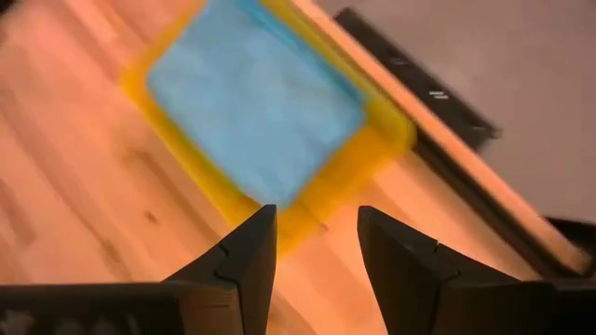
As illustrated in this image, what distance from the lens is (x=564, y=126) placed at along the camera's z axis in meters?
1.080

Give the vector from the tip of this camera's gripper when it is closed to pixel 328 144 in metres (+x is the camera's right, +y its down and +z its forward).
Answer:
(0.019, -0.040, 0.186)

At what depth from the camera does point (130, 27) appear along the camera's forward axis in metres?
0.391

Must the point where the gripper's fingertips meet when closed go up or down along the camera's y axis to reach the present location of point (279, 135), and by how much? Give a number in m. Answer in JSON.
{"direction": "up", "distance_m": 0.049}

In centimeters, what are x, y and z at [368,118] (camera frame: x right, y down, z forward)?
(7.7, -5.2, 33.0)

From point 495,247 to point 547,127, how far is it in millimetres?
1070

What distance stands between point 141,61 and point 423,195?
0.334 meters

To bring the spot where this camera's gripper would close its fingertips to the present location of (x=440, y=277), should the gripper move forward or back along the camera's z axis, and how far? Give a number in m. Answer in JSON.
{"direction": "back", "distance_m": 0.049}

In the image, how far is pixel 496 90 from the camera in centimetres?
112.0

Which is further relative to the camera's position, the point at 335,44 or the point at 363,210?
the point at 335,44

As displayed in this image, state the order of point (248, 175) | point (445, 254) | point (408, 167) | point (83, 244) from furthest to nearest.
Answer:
point (83, 244) > point (408, 167) > point (248, 175) > point (445, 254)

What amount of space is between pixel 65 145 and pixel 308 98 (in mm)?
326

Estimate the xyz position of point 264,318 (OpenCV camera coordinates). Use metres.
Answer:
(-0.009, 0.043, 0.085)

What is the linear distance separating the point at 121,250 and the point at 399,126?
35.2cm

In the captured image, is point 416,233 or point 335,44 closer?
point 416,233

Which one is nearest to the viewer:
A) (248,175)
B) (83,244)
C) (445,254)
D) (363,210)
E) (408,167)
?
(445,254)

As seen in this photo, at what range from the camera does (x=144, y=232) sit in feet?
1.191

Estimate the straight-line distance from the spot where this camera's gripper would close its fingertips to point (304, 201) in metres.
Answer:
0.232

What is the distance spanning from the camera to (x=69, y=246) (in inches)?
14.72

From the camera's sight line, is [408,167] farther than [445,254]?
Yes

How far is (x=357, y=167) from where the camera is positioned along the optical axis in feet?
1.095

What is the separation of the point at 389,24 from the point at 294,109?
1092 mm

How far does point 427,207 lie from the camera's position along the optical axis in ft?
1.057

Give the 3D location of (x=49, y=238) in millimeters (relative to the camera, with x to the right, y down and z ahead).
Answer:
(-313, 91, 378)

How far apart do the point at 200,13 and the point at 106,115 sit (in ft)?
0.630

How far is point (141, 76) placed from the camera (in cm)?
31.9

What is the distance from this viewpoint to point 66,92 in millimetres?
395
